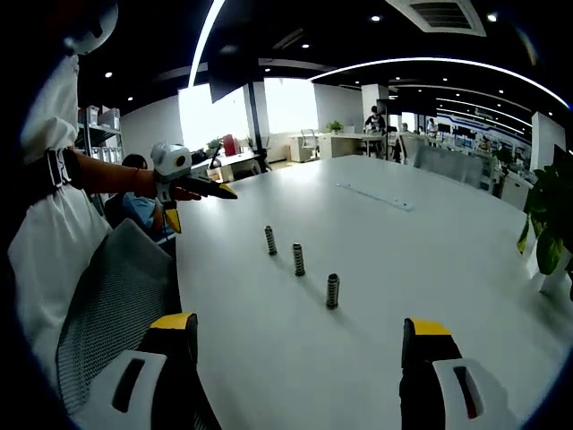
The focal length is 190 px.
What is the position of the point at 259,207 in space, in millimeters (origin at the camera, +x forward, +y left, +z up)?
(566, 109, 68)

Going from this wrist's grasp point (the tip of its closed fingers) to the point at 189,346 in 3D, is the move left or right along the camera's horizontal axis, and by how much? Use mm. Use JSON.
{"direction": "left", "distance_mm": 52}

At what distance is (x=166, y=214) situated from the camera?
0.263 metres

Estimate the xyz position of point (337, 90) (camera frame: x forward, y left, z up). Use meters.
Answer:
(4.584, -1.280, 4.262)

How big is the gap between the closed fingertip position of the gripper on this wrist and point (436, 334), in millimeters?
91

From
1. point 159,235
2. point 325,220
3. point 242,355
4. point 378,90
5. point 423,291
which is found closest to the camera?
point 242,355

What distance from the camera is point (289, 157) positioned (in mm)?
4967

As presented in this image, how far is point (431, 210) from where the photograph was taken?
17.90 inches

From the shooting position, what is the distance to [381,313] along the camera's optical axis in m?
0.221

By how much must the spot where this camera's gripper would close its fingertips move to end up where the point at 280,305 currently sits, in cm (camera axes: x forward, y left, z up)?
(12.9, 2.5, -4.6)

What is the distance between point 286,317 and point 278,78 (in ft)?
17.927

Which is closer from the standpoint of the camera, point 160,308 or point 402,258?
point 160,308

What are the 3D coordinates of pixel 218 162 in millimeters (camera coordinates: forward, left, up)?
(970, 440, 383)

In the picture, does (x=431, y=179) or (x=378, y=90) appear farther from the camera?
(x=378, y=90)

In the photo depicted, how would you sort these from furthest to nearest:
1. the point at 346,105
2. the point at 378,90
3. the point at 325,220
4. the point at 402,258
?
the point at 346,105, the point at 378,90, the point at 325,220, the point at 402,258

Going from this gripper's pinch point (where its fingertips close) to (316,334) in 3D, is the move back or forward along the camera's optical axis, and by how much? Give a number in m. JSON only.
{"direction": "forward", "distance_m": 0.084}

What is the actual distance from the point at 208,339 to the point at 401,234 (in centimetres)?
41.1

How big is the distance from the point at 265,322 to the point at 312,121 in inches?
217.98

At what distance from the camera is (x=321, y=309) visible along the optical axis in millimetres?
242

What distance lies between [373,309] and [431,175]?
90.3cm

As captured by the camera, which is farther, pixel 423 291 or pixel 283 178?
pixel 283 178

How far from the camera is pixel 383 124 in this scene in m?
3.491

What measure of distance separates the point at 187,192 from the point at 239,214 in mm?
191

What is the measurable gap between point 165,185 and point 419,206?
0.648 meters

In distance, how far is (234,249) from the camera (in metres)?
0.386

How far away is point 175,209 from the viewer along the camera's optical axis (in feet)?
0.913

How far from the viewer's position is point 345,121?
16.789 ft
